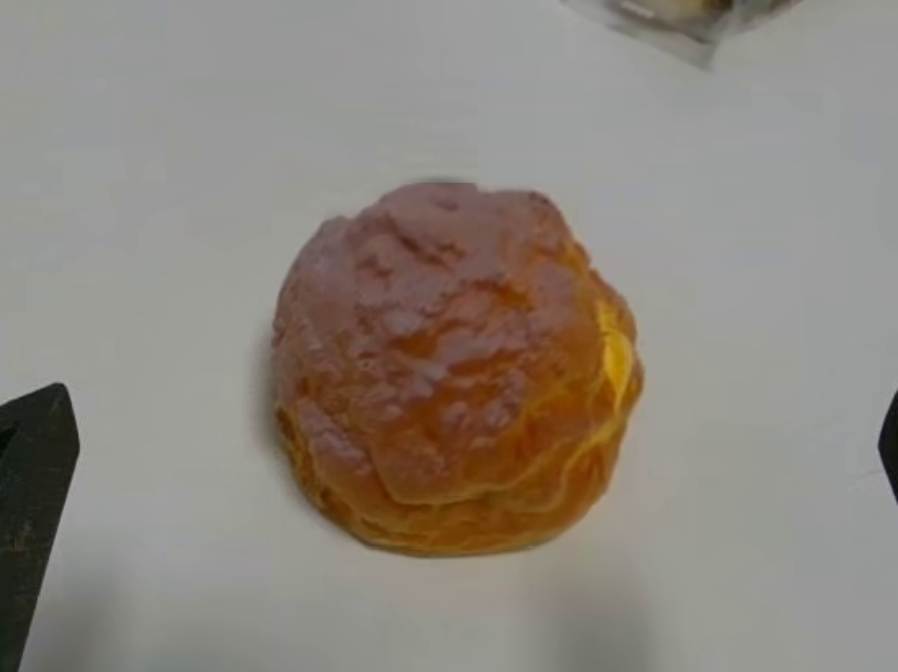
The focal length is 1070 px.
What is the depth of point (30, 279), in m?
0.266
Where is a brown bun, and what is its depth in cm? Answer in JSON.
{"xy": [459, 372], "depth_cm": 18.1}
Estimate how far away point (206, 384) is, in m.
0.246
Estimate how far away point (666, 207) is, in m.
0.290
